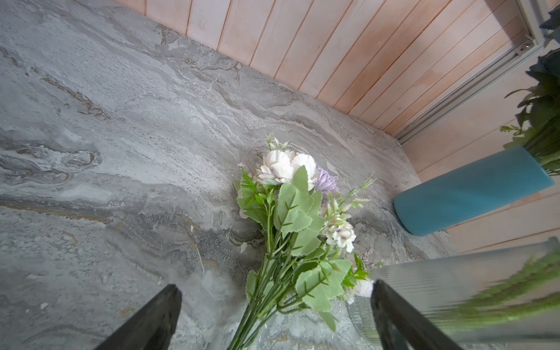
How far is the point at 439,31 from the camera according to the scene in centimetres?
47.8

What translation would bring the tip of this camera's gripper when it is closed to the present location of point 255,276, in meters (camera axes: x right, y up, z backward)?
(-0.017, -0.038, -0.100)

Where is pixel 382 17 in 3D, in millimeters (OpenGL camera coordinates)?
(242, 341, -438)

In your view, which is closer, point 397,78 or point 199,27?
point 199,27

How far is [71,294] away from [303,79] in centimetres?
55.5

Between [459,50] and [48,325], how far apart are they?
866mm

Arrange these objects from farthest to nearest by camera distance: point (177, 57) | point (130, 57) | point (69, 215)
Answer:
point (177, 57)
point (130, 57)
point (69, 215)

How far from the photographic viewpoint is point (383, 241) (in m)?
0.377

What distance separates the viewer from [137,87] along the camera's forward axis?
266 millimetres

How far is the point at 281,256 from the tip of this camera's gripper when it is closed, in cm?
11.2

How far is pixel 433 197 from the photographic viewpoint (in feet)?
1.279

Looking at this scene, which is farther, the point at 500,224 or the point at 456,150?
the point at 456,150

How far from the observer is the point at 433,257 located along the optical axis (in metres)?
0.445

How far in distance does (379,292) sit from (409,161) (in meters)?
0.720

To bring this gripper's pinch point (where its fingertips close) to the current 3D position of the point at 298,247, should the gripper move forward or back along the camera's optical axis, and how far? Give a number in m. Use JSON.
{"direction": "forward", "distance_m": 0.097}

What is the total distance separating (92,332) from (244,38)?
0.492 m

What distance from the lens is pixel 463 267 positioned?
20.7 cm

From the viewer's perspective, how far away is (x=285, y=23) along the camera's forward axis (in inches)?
16.50

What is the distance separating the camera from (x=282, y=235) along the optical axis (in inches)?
7.83

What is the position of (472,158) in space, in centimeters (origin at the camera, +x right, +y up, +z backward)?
(59.5, 6.4, -58.9)

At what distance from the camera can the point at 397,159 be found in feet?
2.021

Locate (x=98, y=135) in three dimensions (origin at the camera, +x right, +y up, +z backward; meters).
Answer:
(-0.190, 0.046, -0.212)

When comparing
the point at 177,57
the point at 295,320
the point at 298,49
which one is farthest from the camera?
the point at 298,49

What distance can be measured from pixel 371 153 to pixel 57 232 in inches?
23.35

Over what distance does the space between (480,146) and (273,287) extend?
74.8cm

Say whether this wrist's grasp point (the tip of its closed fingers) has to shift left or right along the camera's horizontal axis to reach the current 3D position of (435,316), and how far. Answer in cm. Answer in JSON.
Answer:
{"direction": "right", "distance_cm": 16.3}
